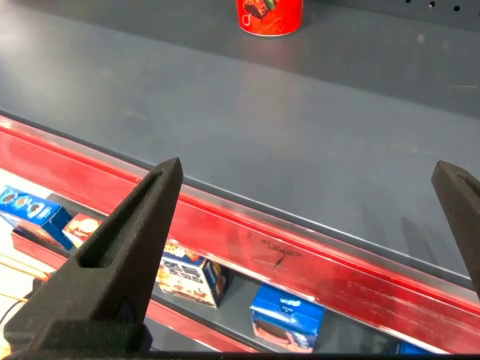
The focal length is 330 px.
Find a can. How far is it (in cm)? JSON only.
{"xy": [269, 16], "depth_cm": 28.3}
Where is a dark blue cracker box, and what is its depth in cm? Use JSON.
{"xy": [286, 316], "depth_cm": 39.6}
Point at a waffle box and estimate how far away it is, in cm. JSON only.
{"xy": [191, 278], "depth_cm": 44.1}
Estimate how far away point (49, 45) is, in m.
0.268
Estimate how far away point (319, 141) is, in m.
0.208
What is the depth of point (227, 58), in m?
0.267
